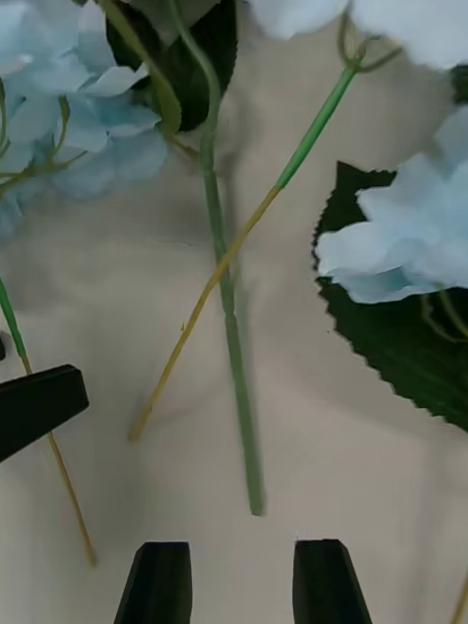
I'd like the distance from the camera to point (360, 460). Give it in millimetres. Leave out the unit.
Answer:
188
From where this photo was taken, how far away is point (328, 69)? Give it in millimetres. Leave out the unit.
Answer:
184
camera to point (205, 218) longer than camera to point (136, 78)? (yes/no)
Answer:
Yes
